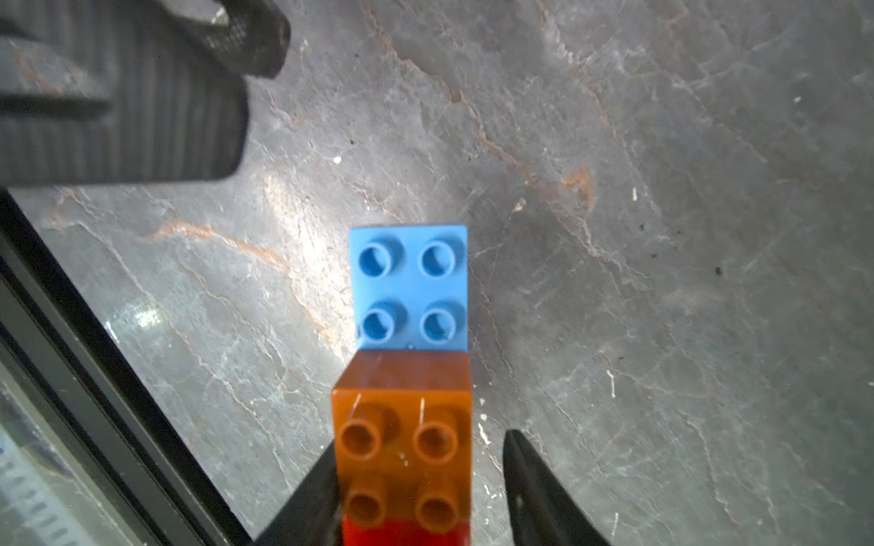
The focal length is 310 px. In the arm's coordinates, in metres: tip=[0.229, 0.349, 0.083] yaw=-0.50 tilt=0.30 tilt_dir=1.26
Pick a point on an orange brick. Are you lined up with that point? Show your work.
Orange brick: pixel (401, 424)
Where the gripper would land: (430, 446)
Offset right in the image ≈ -0.005 m
Offset up in the image ≈ 0.024 m
Image right, in the arm's axes = (cos(yaw), sin(yaw)) = (cos(-0.50), sin(-0.50)) = (0.878, -0.479)
Image up, in the arm's axes = (-sin(yaw), cos(yaw)) = (0.479, 0.878)
Move = offset right × image right + offset up × image up = -0.005 × (0.878, -0.479) + 0.024 × (0.479, 0.878) = (0.007, 0.023) m
Target = tip + move = (0.229, 0.349) + (0.007, 0.023) = (0.236, 0.372) m
Distance to move = √(0.007² + 0.023²) = 0.024 m
Lined up (within 0.02 m)? 0.024 ≥ 0.02, so no
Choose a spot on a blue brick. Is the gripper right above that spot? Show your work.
Blue brick: pixel (408, 288)
Where the gripper would land: (430, 446)
Offset right in the image ≈ -0.006 m
Offset up in the image ≈ 0.048 m
Image right, in the arm's axes = (cos(yaw), sin(yaw)) = (cos(-0.50), sin(-0.50)) = (0.878, -0.479)
Image up, in the arm's axes = (-sin(yaw), cos(yaw)) = (0.479, 0.878)
Move = offset right × image right + offset up × image up = -0.006 × (0.878, -0.479) + 0.048 × (0.479, 0.878) = (0.018, 0.045) m
Target = tip + move = (0.229, 0.349) + (0.018, 0.045) = (0.247, 0.394) m
Distance to move = √(0.018² + 0.045²) = 0.048 m
Lined up (within 0.02 m)? 0.048 ≥ 0.02, so no
